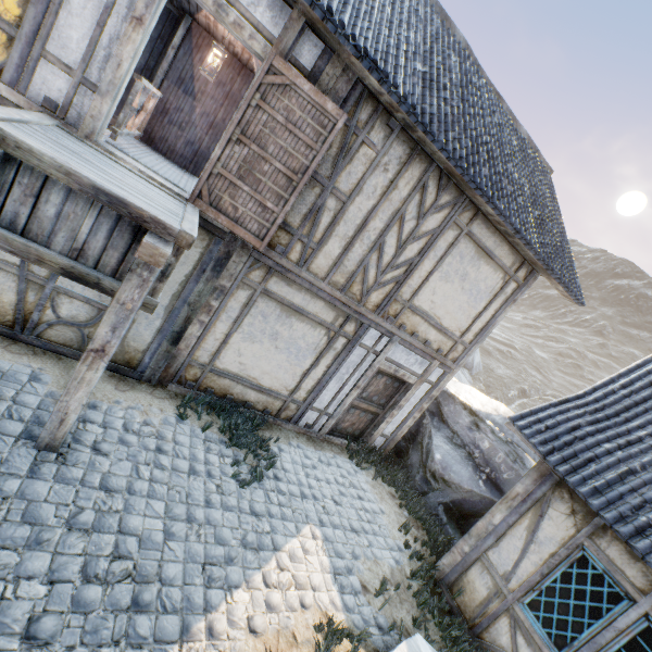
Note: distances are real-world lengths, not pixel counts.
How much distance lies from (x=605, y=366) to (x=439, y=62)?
72.3m

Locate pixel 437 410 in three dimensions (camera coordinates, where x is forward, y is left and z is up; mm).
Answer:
(9543, -3102, -2341)

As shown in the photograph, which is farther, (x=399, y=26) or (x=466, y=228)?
(x=466, y=228)

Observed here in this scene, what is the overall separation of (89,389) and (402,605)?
5394mm

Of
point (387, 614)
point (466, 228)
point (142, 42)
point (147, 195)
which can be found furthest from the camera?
point (466, 228)

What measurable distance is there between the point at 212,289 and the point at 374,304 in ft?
9.81

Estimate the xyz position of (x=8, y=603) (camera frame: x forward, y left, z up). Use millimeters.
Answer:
(2853, 2581, -2260)

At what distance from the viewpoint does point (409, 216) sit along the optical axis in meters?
6.15

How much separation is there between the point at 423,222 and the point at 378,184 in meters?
1.12

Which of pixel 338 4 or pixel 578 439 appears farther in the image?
pixel 578 439

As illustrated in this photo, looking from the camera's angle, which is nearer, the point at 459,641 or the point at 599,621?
the point at 599,621

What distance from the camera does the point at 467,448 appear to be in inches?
335

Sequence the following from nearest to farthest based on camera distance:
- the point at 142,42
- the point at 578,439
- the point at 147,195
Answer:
the point at 147,195
the point at 142,42
the point at 578,439

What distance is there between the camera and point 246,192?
4.97 meters

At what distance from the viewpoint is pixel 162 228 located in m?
3.41

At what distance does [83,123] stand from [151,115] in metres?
5.37

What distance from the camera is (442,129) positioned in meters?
5.20

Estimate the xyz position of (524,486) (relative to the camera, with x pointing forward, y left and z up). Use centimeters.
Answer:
(569, -332, -268)

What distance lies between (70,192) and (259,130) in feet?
8.36

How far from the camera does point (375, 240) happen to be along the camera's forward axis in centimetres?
617

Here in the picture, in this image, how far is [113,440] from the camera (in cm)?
472

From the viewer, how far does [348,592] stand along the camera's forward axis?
4.87m

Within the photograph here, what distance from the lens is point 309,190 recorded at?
5.47m
